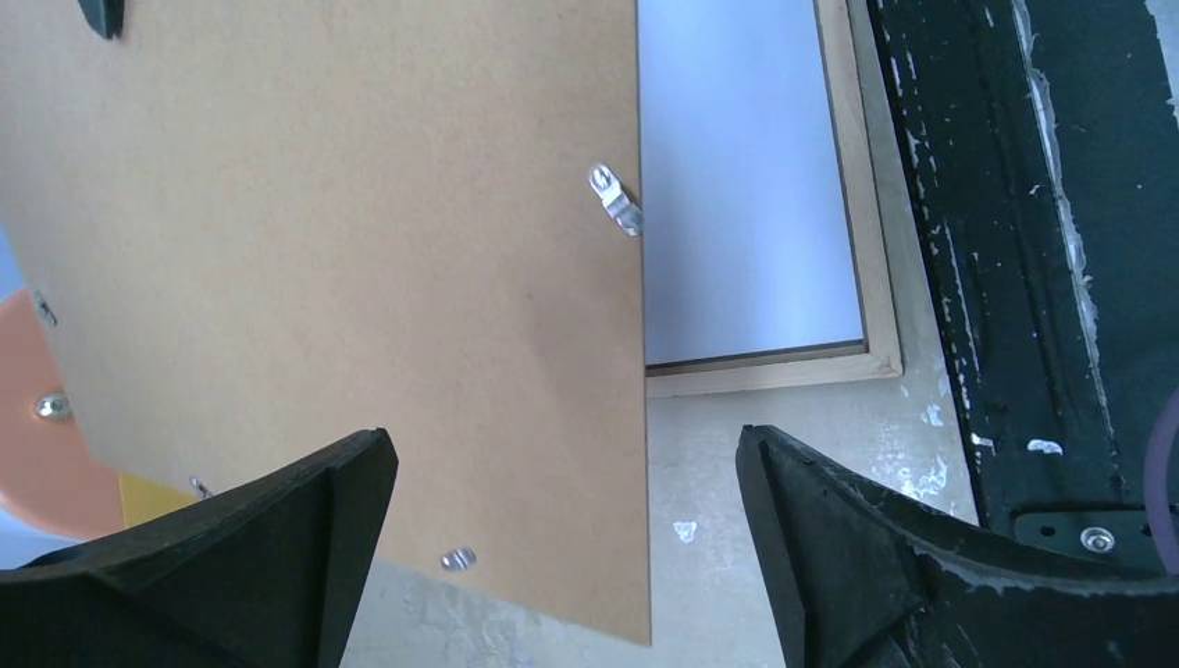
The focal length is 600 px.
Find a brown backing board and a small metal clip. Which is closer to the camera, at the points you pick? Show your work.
Brown backing board: pixel (330, 258), depth ≈ 23.7 cm
Small metal clip: pixel (620, 208), depth ≈ 16.5 cm
Comparison: 16.5 < 23.7
Closer to the camera: small metal clip
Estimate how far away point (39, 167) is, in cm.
33.1
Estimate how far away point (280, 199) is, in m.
0.241
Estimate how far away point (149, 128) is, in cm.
27.0
